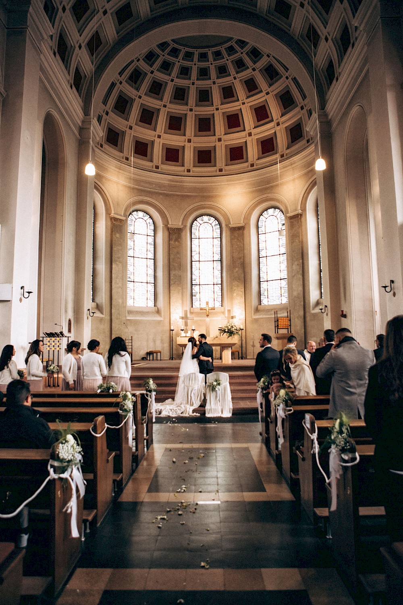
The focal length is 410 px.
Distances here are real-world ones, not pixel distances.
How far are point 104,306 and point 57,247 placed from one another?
14.1 ft

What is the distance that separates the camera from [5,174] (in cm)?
891

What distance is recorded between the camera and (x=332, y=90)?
41.2 ft

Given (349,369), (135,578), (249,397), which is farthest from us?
(249,397)

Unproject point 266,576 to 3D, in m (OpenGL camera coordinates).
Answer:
(0.45, -1.90, -2.88)

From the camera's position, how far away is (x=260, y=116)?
17.6 metres

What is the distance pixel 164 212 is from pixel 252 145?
483cm

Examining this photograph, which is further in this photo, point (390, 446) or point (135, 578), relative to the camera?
point (135, 578)

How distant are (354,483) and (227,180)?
1739 cm

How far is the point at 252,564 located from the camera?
3.04m

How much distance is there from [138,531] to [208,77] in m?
17.7

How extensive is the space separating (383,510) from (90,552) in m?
2.27

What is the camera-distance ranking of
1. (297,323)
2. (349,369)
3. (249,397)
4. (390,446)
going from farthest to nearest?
(297,323), (249,397), (349,369), (390,446)

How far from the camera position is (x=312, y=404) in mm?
5039

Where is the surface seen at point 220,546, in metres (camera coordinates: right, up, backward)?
(0.15, -1.96, -3.32)

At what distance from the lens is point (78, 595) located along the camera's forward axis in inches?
106

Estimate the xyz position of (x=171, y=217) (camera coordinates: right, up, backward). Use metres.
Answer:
(-1.36, 3.84, -18.70)

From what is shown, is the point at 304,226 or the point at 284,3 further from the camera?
the point at 304,226

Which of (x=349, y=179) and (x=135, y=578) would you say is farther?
(x=349, y=179)

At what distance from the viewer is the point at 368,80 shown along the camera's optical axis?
34.1 feet

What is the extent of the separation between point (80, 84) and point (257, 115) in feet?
25.3

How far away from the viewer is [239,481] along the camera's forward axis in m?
4.91

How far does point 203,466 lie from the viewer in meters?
5.50
